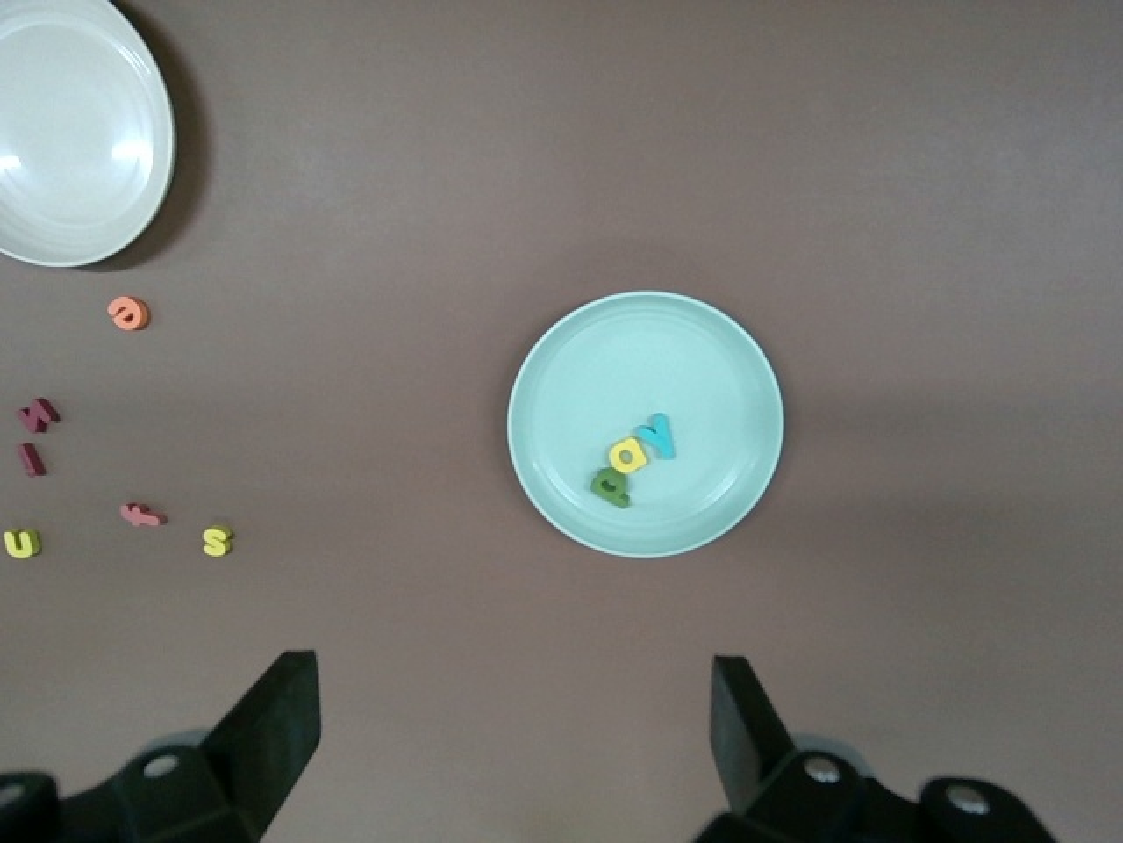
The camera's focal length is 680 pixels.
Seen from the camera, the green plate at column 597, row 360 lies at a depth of 50.5 cm.
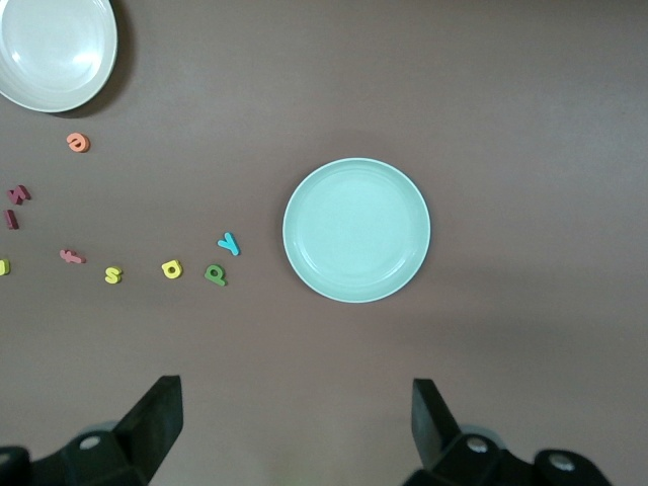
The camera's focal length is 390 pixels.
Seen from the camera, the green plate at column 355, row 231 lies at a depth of 55.1 cm.
